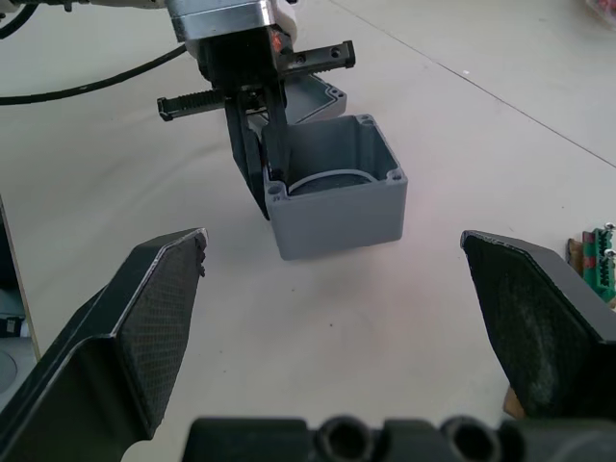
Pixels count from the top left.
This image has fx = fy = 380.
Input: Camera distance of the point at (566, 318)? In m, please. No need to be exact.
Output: 0.06 m.
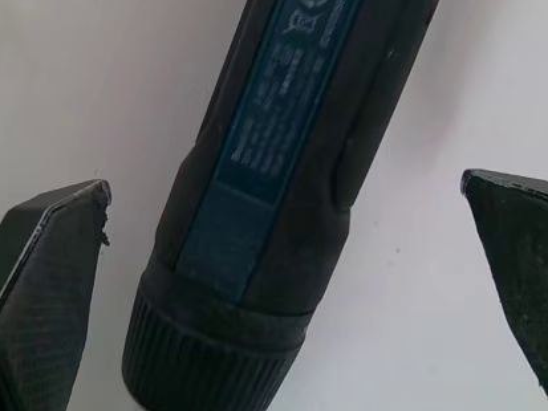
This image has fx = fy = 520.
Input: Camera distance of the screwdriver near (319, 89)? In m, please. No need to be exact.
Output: 0.09 m.
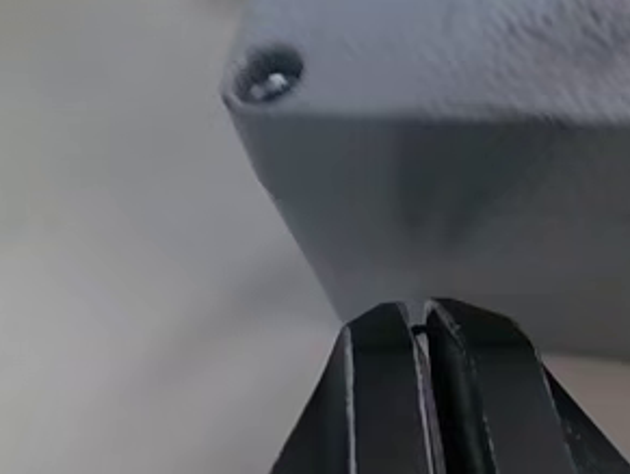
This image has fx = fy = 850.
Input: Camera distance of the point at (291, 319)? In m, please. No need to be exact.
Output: 0.13 m.
